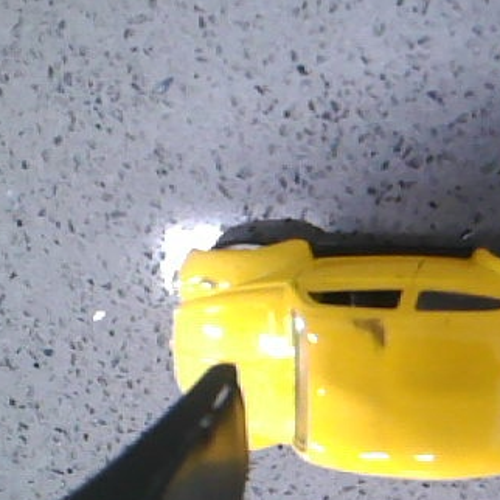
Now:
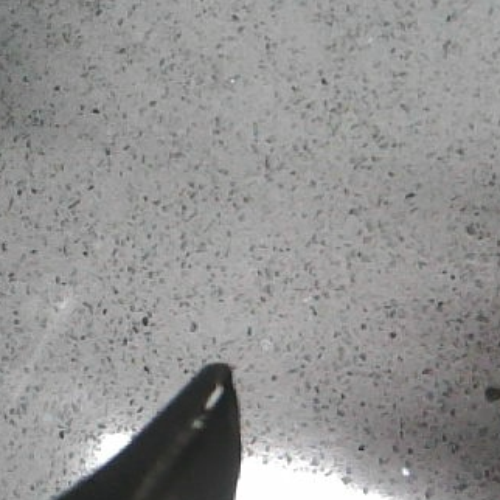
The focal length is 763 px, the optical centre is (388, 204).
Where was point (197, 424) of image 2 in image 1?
on the gripper
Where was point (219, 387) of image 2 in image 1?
on the gripper
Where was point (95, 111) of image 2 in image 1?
out of view
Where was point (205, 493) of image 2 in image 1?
on the gripper
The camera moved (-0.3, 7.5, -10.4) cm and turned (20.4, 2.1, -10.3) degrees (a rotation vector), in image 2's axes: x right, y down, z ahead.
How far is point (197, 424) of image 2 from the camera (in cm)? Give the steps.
Same point in image 1: it moves with the camera, so can't triangulate
Depth by eye ≈ 9.3 cm
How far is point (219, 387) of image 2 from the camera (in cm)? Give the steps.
Same point in image 1: it moves with the camera, so can't triangulate
Depth by eye ≈ 10.3 cm
